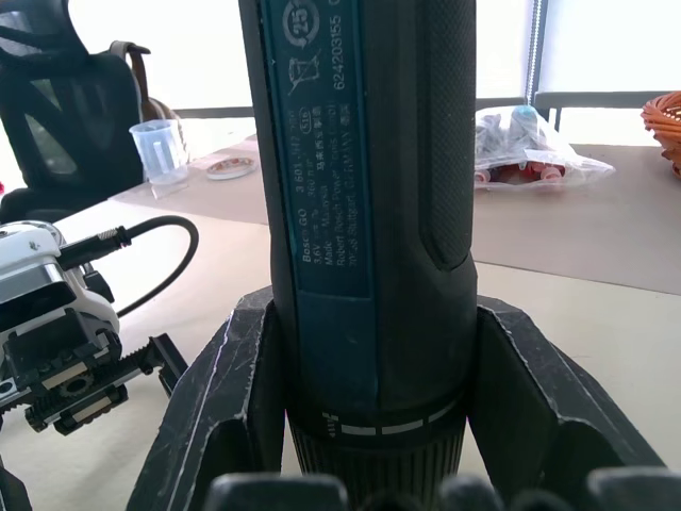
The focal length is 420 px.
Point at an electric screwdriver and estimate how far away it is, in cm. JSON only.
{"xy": [363, 84], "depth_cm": 5.8}
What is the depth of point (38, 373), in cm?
18.6
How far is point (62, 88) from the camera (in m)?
1.038
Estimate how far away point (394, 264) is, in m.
0.063
